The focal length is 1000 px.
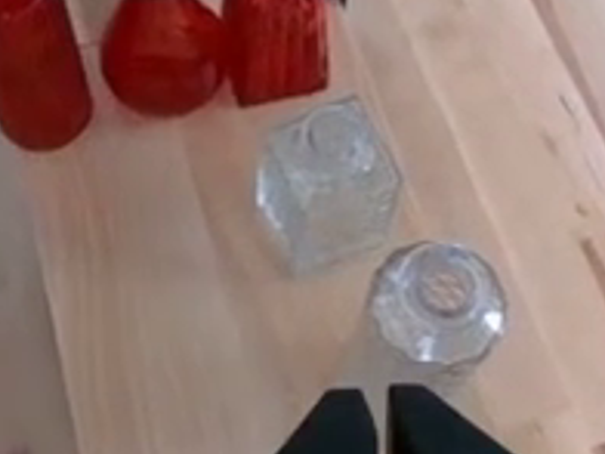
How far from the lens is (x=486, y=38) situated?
2.101 ft

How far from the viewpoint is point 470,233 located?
579 mm

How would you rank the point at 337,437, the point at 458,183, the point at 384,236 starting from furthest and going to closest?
the point at 458,183
the point at 384,236
the point at 337,437

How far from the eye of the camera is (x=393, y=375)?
0.40 metres

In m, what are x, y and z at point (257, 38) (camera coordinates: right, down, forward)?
(-0.023, -0.095, 0.512)

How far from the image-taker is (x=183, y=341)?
0.49m

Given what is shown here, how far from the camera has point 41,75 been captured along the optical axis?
0.48m

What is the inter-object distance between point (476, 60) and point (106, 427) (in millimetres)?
326

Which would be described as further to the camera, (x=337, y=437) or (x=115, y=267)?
(x=115, y=267)

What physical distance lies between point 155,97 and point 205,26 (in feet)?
0.16

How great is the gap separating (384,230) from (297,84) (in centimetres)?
10.3

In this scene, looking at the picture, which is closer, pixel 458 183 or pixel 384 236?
pixel 384 236

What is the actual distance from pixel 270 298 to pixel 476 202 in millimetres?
152

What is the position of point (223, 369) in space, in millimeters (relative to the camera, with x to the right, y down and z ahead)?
(-39, 70, 489)

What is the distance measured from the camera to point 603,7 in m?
0.66

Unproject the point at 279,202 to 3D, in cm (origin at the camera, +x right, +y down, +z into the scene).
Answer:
(-1.2, -1.2, 49.1)

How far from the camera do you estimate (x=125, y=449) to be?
46.9cm

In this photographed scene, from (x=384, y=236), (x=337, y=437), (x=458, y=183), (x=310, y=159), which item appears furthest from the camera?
(x=458, y=183)

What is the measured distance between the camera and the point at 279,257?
1.694ft

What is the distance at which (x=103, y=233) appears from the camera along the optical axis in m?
0.52

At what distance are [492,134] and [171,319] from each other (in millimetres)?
234
